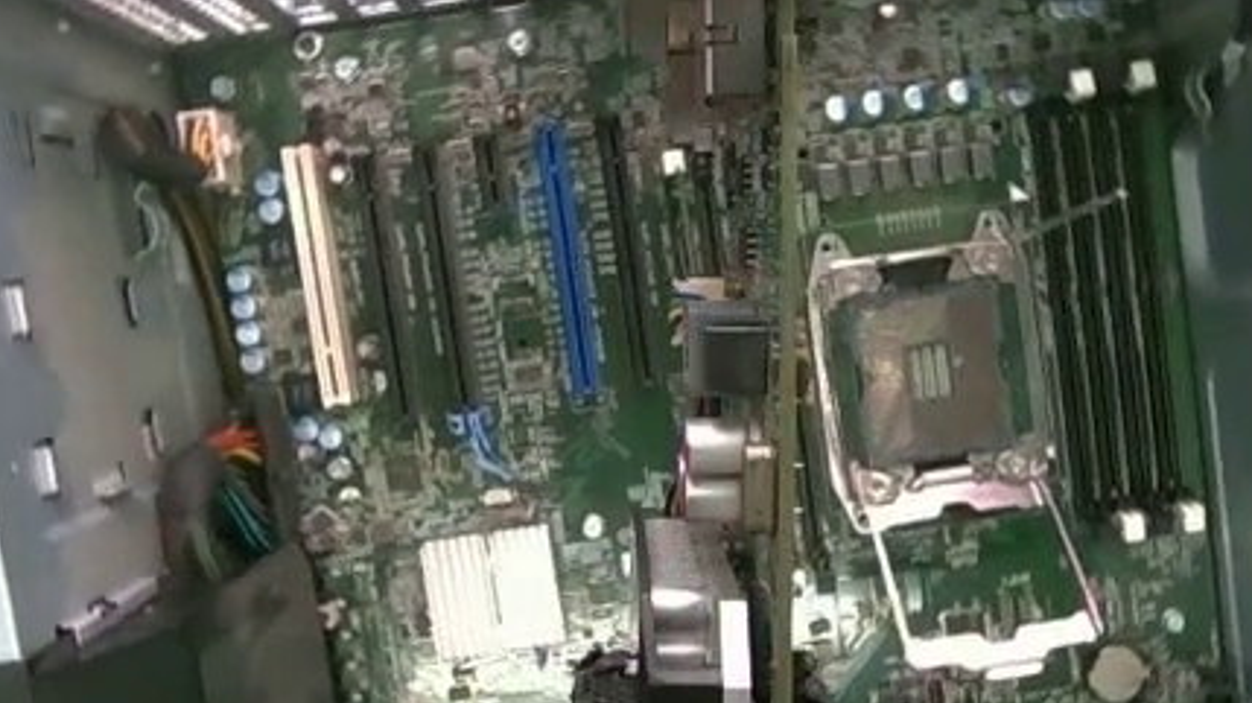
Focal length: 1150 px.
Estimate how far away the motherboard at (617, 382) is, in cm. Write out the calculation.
True span ≈ 31.0 cm
Edge pixels: (268, 444), (1177, 284)
Apparent span = sqrt((1177 - 268)^2 + (444 - 284)^2) = 923 px
Distance from the camera = focal length * true span / apparent span = 1150 * 31.0 / 923 = 38.6 cm
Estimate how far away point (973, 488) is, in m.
0.386
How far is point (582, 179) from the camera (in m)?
0.385
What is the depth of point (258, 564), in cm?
32.9
